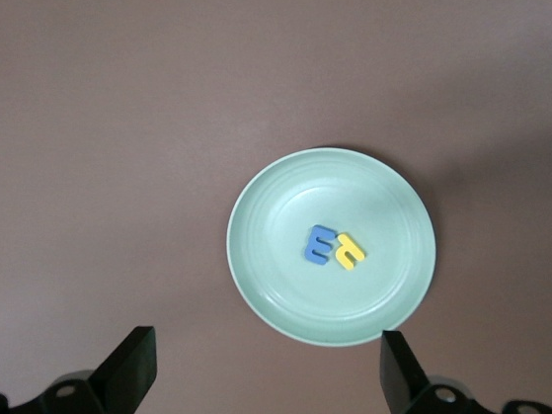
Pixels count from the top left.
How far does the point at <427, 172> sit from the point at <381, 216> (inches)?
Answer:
about 2.3 inches
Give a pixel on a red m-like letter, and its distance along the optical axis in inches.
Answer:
I'd need a view that shows the red m-like letter, and this one doesn't.
